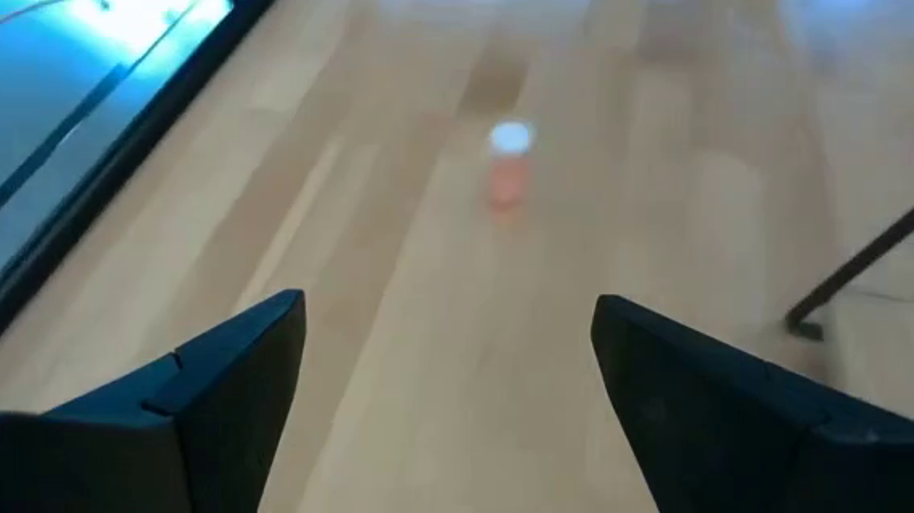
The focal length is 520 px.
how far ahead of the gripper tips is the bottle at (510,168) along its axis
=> Close to 10.0 in.
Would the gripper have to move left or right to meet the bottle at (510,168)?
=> From what I can see, right.
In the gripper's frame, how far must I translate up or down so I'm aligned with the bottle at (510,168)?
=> You'd move 1.1 in down.
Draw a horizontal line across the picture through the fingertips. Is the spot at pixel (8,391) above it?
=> No.
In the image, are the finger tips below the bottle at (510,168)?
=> Yes.
